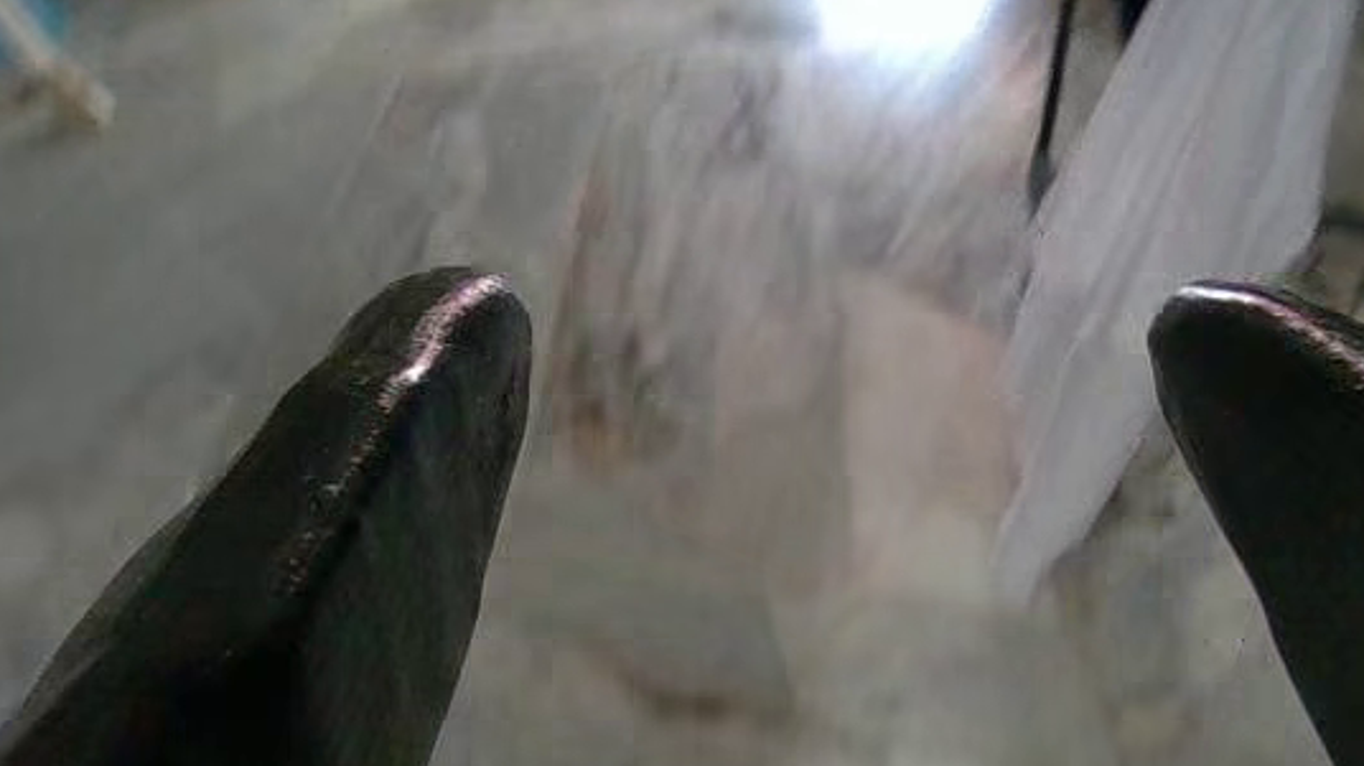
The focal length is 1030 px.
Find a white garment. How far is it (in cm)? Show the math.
Position in the image: (1189, 181)
Endpoints: (1107, 88), (1319, 195)
Apparent size = sqrt((1319 - 1107)**2 + (195 - 88)**2) = 237 px
Real size ~ 11.9 cm
Depth = focal length * real size / apparent size = 1030 * 11.9 / 237 = 51.7 cm
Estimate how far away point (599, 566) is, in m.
0.91
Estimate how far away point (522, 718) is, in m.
0.82
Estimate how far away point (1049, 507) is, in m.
0.83
